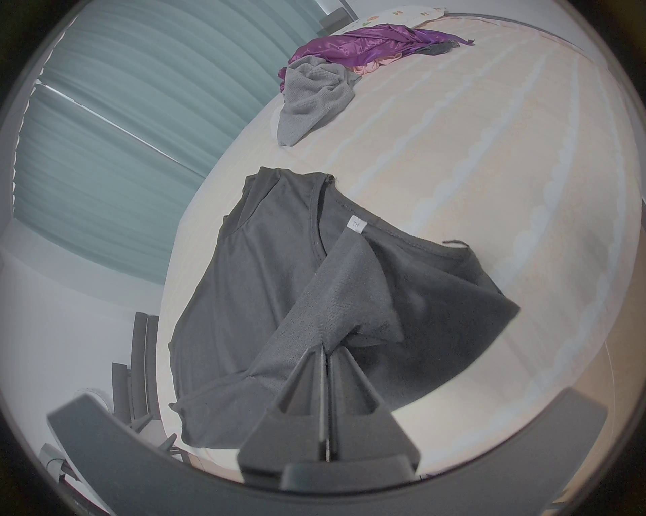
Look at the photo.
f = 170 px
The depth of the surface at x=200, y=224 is 21.7 inches.
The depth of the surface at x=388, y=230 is 5.5 inches.
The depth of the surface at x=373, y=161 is 7.0 inches.
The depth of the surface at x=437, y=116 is 5.7 inches.
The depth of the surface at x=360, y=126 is 8.4 inches.
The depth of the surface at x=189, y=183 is 48.0 inches.
